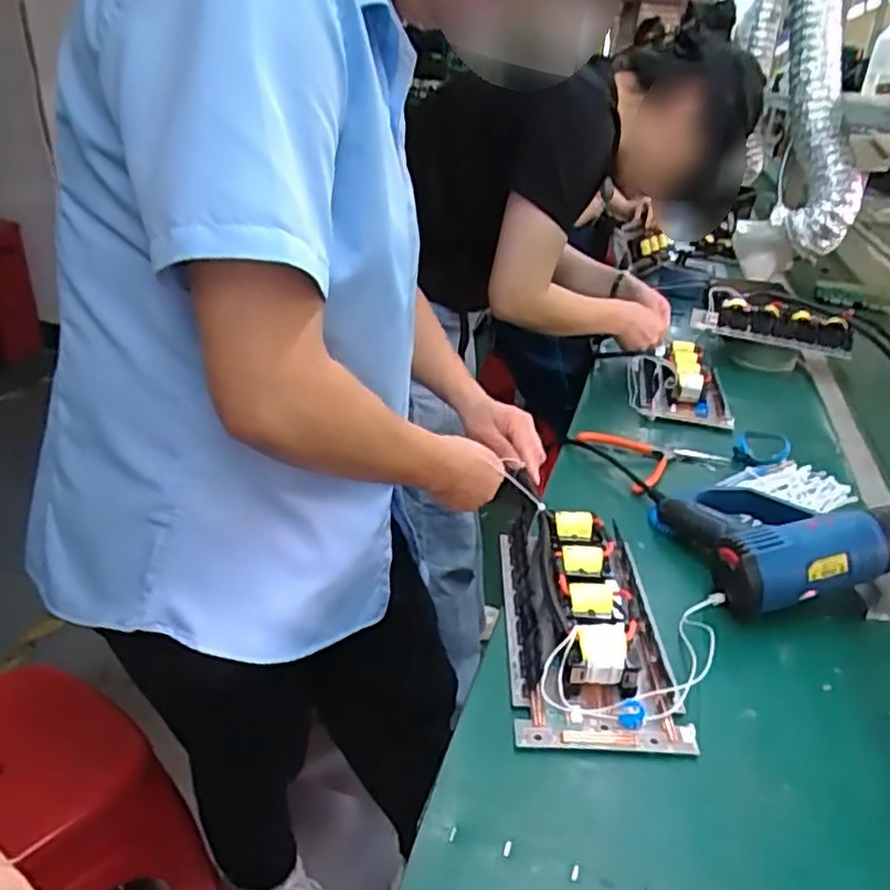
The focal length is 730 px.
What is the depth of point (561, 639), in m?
0.630
